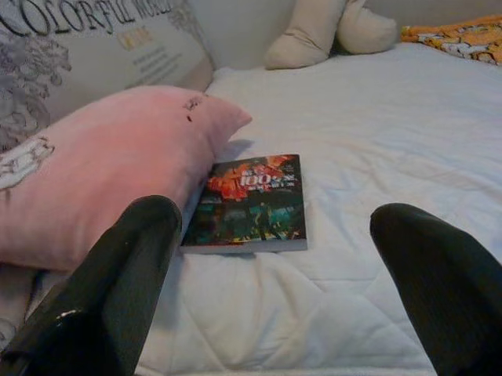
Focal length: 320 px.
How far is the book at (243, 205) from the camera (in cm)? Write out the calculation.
Actual size ≈ 13.9 cm
Edges: (196, 209), (303, 201)
Size in the image = √((303 − 196)² + (209 − 201)²) = 107 px
Distance from the camera = focal length × actual size / size in the image = 320 × 13.9 / 107 = 41.6 cm
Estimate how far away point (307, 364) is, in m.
0.29
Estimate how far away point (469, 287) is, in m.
0.06
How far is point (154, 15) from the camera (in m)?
0.90
